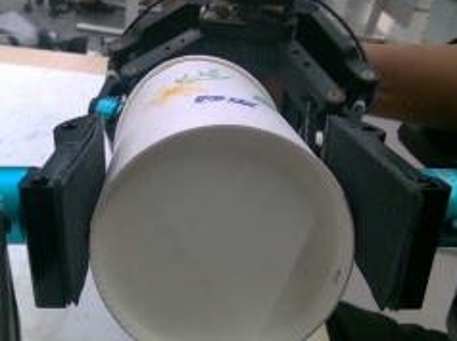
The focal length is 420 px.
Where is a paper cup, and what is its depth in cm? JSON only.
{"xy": [223, 238], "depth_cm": 8.5}
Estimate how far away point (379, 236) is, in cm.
8.3
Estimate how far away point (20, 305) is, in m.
0.220
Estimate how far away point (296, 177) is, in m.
0.082
